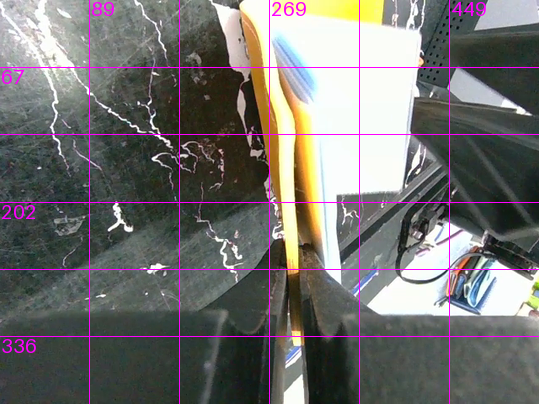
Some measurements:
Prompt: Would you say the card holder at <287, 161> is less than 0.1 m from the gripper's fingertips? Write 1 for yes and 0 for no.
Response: 1

